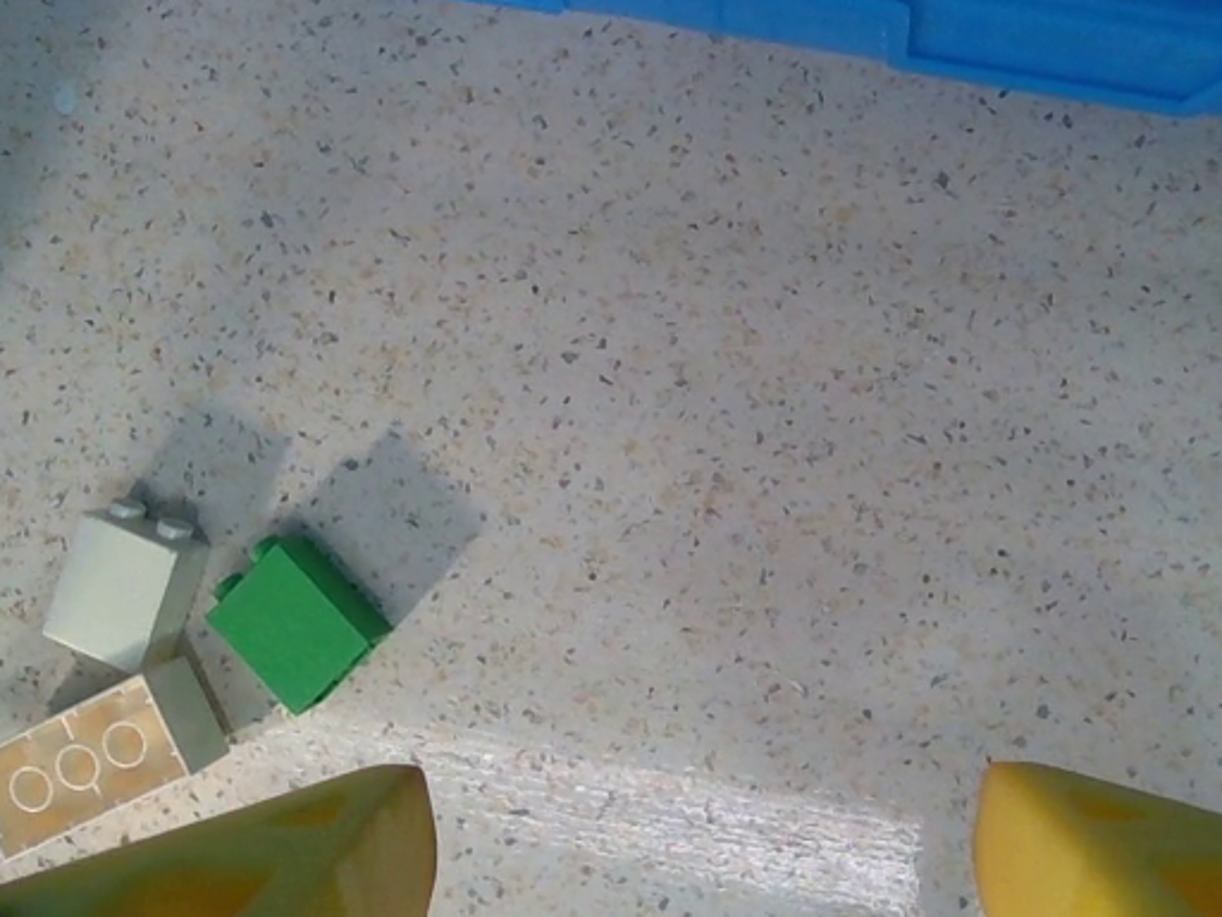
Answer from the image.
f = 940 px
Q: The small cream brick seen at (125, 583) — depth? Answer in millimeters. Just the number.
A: 261
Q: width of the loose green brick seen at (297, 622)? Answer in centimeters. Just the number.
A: 3.6
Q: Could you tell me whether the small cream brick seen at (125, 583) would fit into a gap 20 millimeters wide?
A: nope
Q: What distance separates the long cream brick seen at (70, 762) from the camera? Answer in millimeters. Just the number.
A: 258
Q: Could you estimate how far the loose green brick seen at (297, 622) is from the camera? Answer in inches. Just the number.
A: 10.1
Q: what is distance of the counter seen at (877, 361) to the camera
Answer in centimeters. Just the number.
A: 25.1
